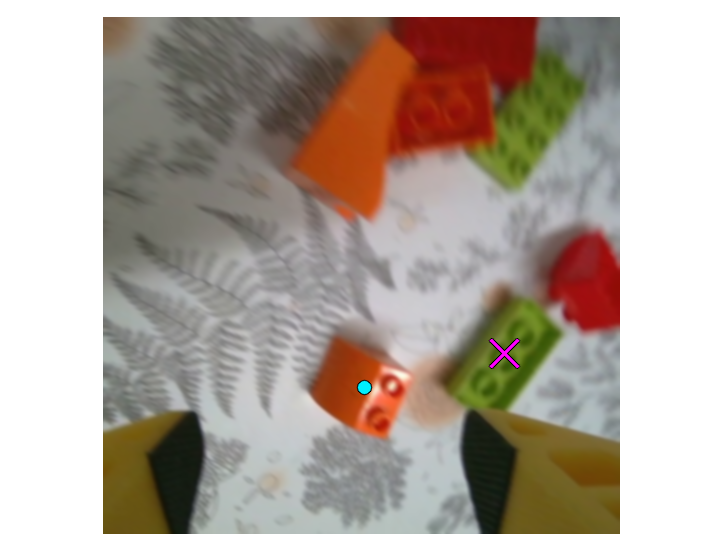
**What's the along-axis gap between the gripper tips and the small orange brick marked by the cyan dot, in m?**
0.073 m.

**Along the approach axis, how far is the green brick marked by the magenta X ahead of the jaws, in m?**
0.104 m.

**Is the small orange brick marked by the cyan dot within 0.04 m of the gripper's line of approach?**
No.

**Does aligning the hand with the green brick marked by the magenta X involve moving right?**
Yes.

